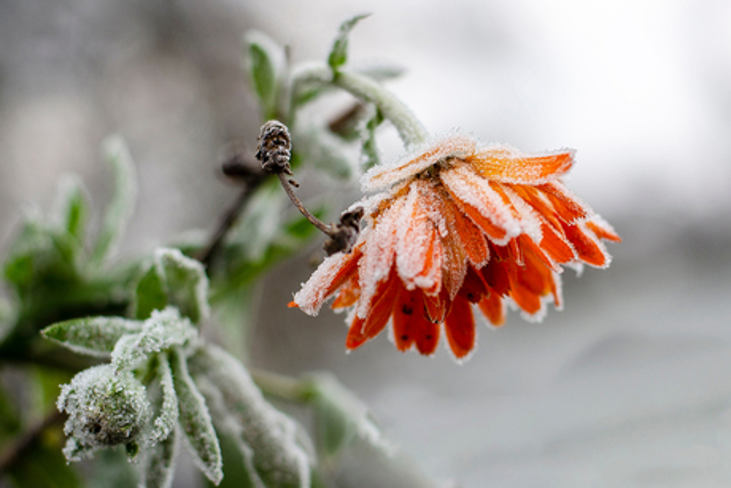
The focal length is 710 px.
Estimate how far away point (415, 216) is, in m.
0.105
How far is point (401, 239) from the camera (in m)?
0.102
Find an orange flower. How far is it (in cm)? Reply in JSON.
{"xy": [460, 244], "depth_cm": 10.6}
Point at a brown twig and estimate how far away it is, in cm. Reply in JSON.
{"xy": [282, 169], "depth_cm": 11.4}
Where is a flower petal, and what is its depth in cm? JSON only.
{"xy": [417, 162], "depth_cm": 11.1}
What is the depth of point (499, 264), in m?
0.111
